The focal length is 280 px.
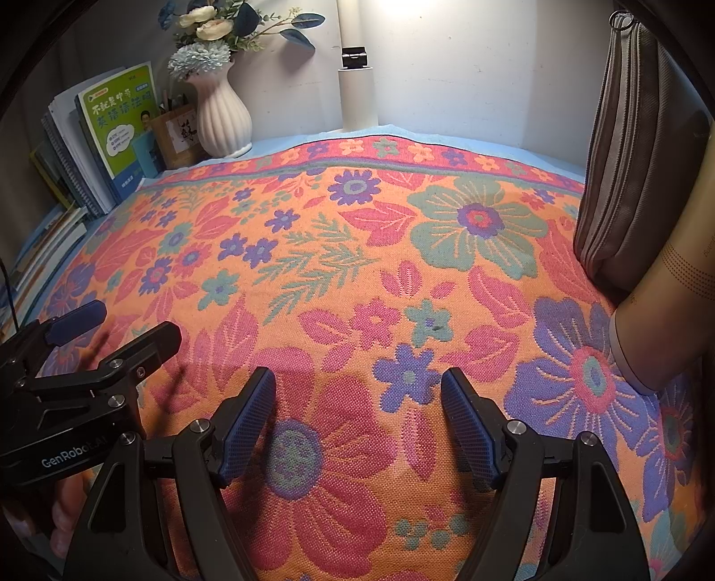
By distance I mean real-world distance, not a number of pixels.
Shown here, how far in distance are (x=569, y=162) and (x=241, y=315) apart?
0.53 meters

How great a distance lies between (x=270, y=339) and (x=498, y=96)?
1.461 feet

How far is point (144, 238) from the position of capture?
235 millimetres

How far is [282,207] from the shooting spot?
0.764 ft

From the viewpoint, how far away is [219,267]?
0.19 m

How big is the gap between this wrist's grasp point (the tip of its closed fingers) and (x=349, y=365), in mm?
7

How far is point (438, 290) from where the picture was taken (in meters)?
0.16

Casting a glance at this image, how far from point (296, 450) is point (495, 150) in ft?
1.42

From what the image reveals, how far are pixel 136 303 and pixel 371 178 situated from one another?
0.24 m

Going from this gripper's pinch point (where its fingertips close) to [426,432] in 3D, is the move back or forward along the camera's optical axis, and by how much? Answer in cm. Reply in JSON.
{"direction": "back", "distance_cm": 2.0}

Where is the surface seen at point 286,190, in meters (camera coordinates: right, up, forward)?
(-0.069, 0.107, 0.253)

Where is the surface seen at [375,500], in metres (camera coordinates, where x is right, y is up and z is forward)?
(0.008, -0.084, 0.091)

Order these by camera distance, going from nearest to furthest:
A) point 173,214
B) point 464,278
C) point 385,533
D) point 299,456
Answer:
1. point 385,533
2. point 299,456
3. point 464,278
4. point 173,214

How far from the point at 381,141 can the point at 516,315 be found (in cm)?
22.7

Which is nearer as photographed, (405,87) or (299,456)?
(299,456)

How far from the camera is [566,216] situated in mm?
198

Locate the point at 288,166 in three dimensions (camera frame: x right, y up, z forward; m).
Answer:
(-0.075, 0.148, 0.278)

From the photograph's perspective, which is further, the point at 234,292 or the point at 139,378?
the point at 234,292

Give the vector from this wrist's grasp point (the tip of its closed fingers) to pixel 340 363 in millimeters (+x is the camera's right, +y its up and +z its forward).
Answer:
(-9, 4, 5)

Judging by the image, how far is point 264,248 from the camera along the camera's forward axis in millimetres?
199

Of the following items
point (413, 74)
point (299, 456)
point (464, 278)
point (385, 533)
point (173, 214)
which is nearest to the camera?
point (385, 533)

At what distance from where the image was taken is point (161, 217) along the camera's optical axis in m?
0.26

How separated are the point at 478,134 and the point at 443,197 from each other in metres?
0.25

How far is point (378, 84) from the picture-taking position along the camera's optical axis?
32.3 cm

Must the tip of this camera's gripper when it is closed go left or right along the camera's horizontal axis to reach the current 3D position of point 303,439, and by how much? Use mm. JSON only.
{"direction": "left", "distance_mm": 25}

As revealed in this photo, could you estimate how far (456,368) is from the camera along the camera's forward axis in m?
0.11
